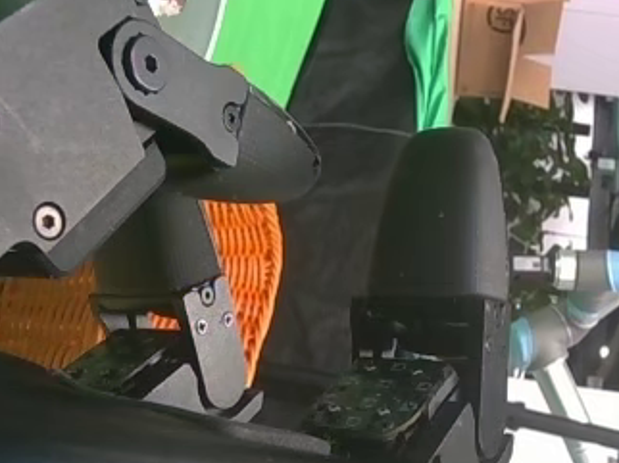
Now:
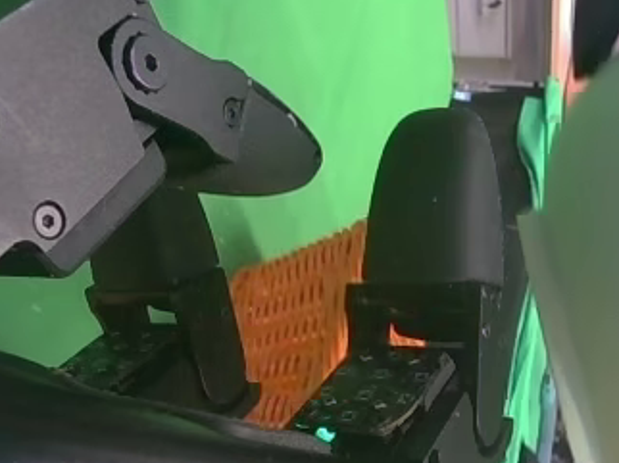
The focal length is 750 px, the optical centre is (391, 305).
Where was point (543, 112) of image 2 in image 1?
[432, 10]
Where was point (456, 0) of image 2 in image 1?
out of view
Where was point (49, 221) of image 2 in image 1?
on the gripper
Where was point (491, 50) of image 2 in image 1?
out of view
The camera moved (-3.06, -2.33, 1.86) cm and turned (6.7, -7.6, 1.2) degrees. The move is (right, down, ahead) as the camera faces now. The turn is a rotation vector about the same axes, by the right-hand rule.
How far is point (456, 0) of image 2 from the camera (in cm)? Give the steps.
In image 1: out of view, so can't triangulate
Estimated depth ≈ 235.3 cm
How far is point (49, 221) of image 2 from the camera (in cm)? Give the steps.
In image 1: it moves with the camera, so can't triangulate
Estimated depth ≈ 8.0 cm
